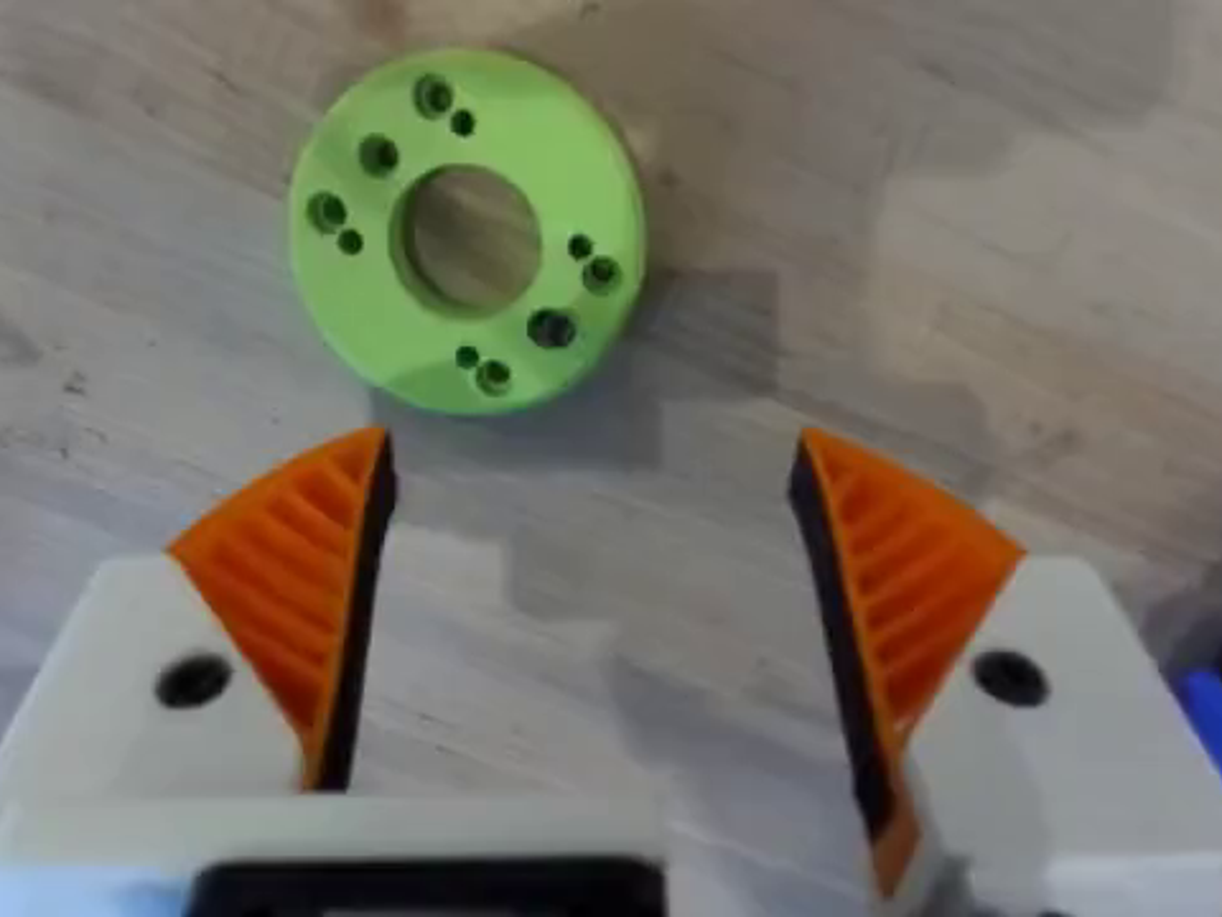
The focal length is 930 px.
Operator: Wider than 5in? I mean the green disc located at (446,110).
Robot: No
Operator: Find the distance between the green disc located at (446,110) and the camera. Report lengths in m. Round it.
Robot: 0.23m
